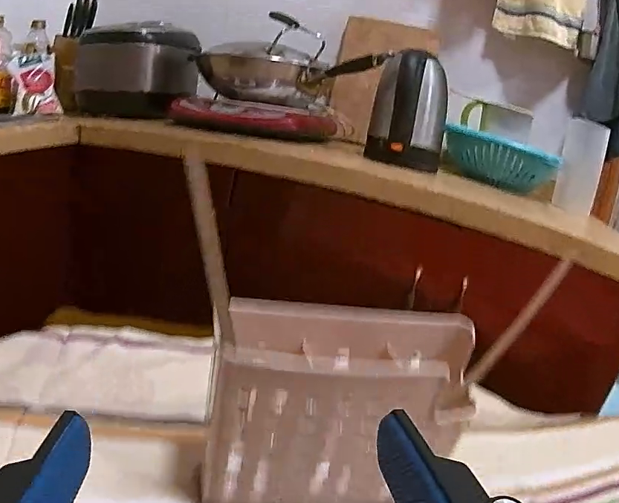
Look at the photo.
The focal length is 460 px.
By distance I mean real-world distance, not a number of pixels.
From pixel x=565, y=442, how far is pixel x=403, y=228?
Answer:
approx 384mm
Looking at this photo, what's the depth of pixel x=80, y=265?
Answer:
902mm from the camera.
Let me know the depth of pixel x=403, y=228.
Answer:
Looks like 688mm.
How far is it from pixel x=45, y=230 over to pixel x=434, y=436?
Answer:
About 802mm.
